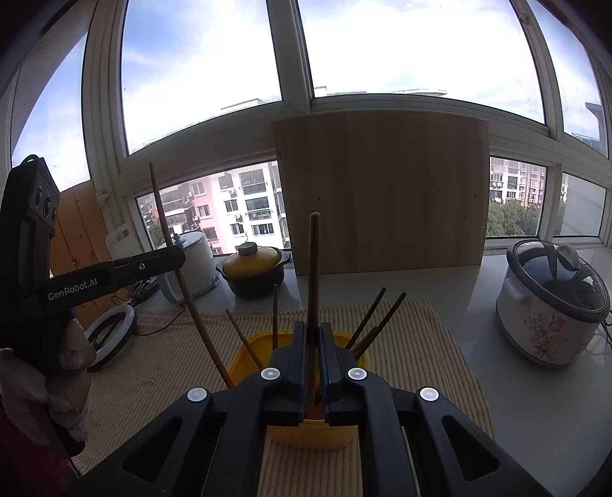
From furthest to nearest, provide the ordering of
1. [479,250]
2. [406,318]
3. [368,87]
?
[479,250] → [368,87] → [406,318]

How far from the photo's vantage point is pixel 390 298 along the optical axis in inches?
20.18

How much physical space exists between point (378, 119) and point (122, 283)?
21.84 inches

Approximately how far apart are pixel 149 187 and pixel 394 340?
2.714ft

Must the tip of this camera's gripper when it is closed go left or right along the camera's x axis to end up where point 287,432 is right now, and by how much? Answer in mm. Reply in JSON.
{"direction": "left", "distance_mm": 23}

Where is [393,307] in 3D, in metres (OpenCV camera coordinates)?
(0.079, 0.039, 0.203)

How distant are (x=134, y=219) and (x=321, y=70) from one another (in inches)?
31.79

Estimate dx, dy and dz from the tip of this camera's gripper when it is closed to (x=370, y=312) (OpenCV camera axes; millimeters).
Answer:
(62, 12, 102)

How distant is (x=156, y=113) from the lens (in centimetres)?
51.6

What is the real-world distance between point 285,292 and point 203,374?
0.948 feet

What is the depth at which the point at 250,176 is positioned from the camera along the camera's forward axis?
2.108 ft

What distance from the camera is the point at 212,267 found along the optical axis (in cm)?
64.6

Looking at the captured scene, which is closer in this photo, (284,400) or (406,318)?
(284,400)

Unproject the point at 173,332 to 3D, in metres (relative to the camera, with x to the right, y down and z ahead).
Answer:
(-0.323, 0.162, 0.484)

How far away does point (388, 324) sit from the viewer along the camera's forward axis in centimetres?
43.6

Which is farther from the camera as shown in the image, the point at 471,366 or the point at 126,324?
the point at 126,324

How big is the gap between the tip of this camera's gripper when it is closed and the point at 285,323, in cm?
36.5

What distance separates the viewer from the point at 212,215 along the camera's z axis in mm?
717

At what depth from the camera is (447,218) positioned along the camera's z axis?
52.7 cm

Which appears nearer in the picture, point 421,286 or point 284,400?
point 284,400

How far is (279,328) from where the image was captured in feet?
1.539

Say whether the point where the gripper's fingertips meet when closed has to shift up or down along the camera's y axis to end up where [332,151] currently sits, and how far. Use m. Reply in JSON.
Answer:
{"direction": "up", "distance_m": 0.300}

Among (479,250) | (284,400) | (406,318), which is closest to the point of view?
(284,400)

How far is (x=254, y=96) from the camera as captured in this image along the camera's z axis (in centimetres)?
49.4

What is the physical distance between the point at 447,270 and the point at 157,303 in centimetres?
85.4

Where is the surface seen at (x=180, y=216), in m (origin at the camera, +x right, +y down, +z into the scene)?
(-0.446, -0.171, 0.727)

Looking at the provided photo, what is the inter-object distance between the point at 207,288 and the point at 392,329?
1.642 ft
